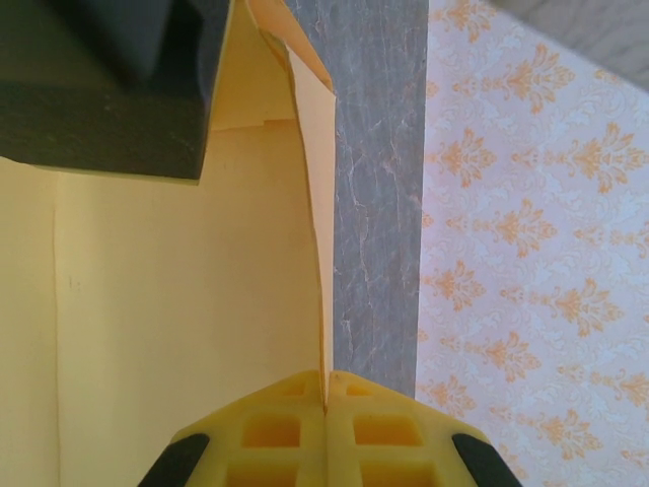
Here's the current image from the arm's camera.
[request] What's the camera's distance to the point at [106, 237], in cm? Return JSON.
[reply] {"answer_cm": 13.7}
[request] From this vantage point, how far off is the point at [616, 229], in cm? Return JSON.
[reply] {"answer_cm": 35.4}
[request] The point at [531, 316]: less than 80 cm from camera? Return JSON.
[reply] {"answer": true}
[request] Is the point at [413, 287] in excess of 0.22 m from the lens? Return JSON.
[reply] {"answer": true}
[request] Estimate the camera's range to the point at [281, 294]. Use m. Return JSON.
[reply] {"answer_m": 0.138}
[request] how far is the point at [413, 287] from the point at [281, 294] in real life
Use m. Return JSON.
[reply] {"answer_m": 0.314}
